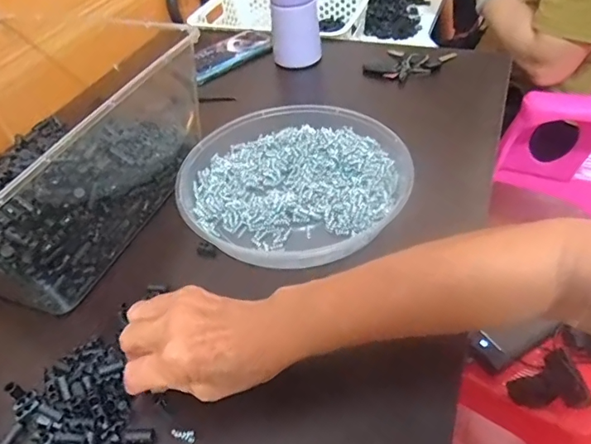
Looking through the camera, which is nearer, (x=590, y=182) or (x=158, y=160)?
(x=158, y=160)

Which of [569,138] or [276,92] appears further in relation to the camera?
[569,138]

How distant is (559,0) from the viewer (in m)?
0.763

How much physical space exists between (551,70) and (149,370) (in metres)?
0.827

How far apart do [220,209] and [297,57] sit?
1.114ft

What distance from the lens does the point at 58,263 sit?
38.7cm

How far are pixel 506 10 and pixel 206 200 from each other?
65.8 cm

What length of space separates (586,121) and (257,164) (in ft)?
2.010

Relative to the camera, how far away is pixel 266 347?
0.304m

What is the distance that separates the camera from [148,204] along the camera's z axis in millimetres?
487

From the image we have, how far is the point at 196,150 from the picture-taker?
0.521 m

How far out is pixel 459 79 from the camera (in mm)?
678

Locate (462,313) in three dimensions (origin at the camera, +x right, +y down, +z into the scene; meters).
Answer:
(0.113, 0.062, 0.315)

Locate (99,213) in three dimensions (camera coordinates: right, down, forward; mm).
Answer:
(-177, -8, 421)

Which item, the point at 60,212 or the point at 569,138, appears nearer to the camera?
the point at 60,212

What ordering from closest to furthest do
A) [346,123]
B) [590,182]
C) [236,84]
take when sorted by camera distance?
[346,123] → [236,84] → [590,182]

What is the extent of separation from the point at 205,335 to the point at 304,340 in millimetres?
65

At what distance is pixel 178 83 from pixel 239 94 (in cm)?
11.4

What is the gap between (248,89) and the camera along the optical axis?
731 mm

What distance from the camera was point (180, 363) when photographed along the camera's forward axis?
0.929 ft

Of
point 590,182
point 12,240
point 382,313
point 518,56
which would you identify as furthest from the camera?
point 590,182

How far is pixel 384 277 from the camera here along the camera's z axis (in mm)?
317

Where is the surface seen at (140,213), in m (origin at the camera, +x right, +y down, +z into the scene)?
(-0.160, -0.009, 0.480)
